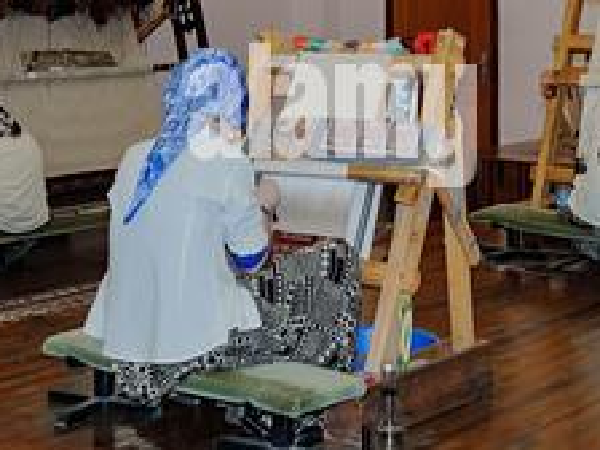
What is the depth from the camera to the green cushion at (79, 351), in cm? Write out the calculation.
Edge pixels: (42, 343), (117, 367)
True size across the view ~ 22.9 cm
Size in the image = sqrt((117 - 42)**2 + (367 - 343)**2) = 79 px
Focal length ~ 1360 px
Distance from the camera = focal length * true size / size in the image = 1360 * 22.9 / 79 = 394.2 cm
